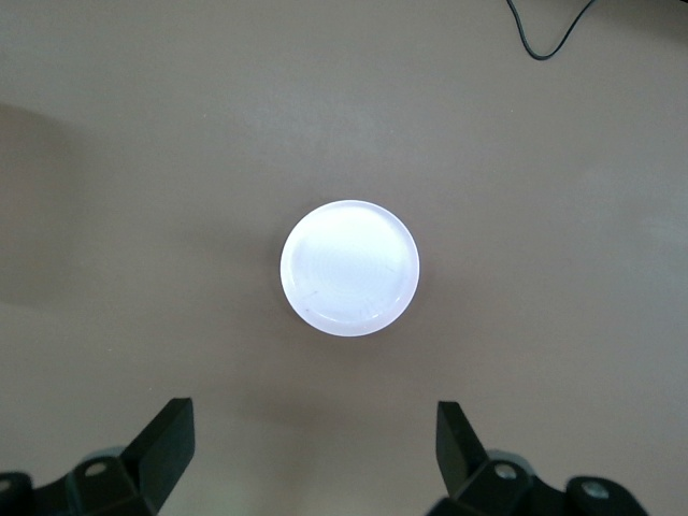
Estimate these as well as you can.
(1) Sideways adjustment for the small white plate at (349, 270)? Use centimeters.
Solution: 1.9 cm right.
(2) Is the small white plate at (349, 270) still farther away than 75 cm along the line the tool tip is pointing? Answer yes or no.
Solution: No.
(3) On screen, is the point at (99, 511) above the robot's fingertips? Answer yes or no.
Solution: No.
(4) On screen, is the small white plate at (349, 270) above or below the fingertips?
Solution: Above.
